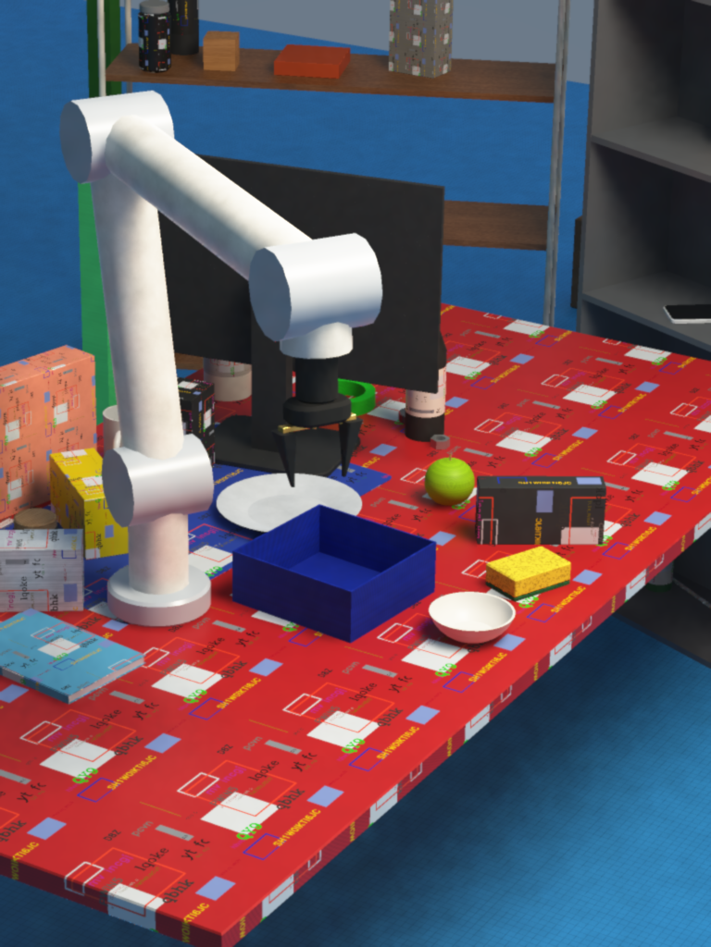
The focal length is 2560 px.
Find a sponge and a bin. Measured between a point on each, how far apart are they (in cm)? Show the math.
Sponge: pixel (528, 573), depth ≈ 338.0 cm
Bin: pixel (338, 563), depth ≈ 346.7 cm
Difference in the image plane ≈ 25.1 cm
Depth difference = 346.7 - 338.0 = 8.7 cm
Total distance = sqrt(difference in the image plane^2 + depth difference^2) = sqrt(25.1^2 + 8.7^2) = 26.6 cm
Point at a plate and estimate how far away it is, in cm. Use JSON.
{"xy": [282, 501], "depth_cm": 364.4}
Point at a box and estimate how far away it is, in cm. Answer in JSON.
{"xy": [85, 502], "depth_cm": 343.3}
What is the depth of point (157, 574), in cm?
328.6
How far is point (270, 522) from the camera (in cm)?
357.8
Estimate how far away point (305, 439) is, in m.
3.836
